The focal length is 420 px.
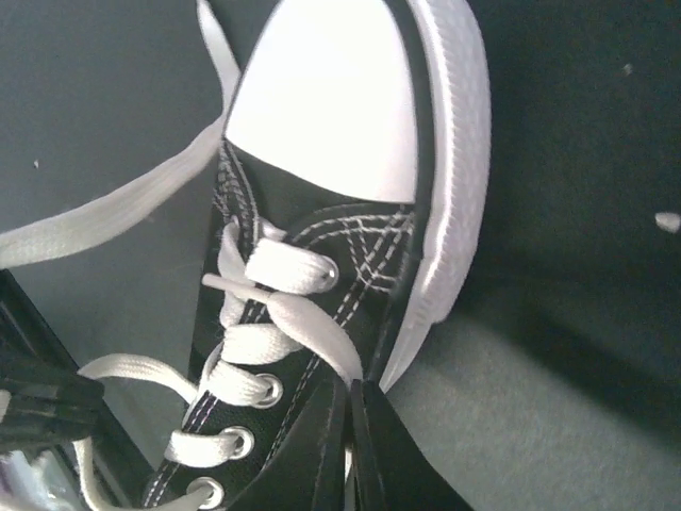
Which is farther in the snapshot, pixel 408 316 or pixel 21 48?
pixel 21 48

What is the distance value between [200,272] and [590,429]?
0.162 m

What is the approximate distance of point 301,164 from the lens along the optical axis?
99 mm

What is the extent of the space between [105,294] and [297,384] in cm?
20.1

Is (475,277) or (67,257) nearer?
(475,277)

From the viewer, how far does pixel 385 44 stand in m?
0.087

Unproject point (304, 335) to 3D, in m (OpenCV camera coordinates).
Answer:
(-0.007, 0.018, 0.094)

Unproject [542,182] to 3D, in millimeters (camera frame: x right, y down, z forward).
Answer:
(54, -19, 108)

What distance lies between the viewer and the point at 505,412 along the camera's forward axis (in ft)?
0.388

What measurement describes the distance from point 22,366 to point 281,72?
0.089 metres

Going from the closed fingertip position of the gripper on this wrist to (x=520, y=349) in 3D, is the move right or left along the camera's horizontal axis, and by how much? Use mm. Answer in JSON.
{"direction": "right", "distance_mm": 48}

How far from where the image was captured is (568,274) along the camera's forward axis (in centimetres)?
10.6

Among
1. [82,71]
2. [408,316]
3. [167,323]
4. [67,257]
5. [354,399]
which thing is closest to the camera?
[354,399]

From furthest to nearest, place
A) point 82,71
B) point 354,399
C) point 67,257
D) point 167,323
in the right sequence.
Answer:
1. point 67,257
2. point 82,71
3. point 167,323
4. point 354,399

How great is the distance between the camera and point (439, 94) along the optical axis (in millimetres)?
88

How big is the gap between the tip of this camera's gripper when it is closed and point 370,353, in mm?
14

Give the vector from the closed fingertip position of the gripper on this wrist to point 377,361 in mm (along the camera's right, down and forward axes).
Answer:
(8, -7, 10)

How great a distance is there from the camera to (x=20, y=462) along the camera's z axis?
0.358 metres

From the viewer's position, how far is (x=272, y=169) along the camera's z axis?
10.5cm

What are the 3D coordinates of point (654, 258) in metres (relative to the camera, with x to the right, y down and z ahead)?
(0.074, 0.000, 0.095)

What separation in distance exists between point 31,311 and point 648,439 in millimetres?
400

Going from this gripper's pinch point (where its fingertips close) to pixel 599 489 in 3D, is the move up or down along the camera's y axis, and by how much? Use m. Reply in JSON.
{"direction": "down", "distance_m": 0.026}

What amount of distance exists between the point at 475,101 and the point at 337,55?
33mm

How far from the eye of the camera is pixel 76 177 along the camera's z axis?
0.268 meters

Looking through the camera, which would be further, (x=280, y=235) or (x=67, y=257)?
(x=67, y=257)

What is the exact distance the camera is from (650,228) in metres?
0.095

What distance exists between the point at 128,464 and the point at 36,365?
0.695 ft
